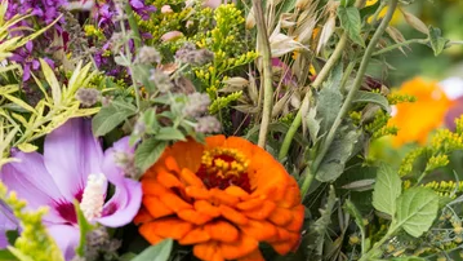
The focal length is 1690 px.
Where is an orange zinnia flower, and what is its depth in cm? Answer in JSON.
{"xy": [222, 202], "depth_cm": 81.1}
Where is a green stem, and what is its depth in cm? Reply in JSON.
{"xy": [390, 5], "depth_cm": 82.7}
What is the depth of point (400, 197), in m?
0.881
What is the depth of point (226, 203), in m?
0.810
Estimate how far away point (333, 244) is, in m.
0.896
